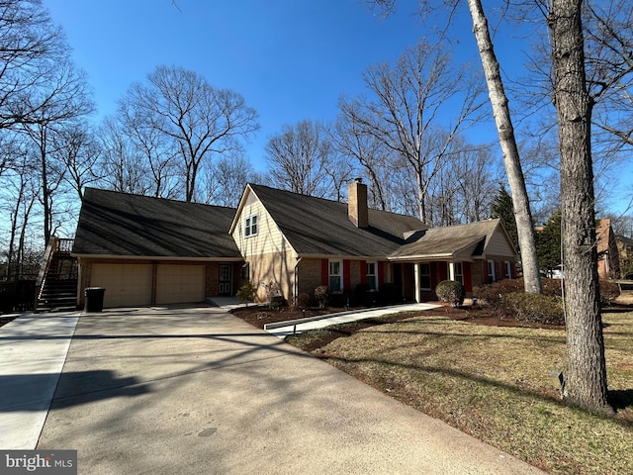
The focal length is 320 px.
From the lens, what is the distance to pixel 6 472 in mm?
3117

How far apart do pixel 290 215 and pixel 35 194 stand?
2688cm

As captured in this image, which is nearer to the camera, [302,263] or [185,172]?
[302,263]

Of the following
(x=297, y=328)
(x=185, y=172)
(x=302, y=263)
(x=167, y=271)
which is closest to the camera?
(x=297, y=328)

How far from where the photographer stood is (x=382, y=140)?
87.1ft

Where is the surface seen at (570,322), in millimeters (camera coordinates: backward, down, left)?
(-4094, 1079, -3236)

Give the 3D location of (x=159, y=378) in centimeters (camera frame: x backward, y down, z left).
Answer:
(-542, 238, 265)

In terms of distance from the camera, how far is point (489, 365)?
559 centimetres

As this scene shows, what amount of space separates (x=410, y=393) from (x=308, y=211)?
46.2 ft

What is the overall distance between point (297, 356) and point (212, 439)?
3.27m

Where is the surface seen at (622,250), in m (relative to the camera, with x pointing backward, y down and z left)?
(-31.94, 1.33, -30.47)

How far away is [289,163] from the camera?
112ft

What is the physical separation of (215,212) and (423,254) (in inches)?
570

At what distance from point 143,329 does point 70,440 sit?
6507 mm

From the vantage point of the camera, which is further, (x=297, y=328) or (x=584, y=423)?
(x=297, y=328)

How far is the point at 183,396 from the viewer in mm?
4684

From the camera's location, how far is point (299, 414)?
13.4 ft

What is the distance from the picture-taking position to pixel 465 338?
7.48 metres

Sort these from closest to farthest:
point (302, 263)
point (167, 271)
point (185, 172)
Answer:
point (302, 263)
point (167, 271)
point (185, 172)

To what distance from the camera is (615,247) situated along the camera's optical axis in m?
30.6

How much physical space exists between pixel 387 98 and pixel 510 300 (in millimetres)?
20348

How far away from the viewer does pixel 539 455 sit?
308 centimetres
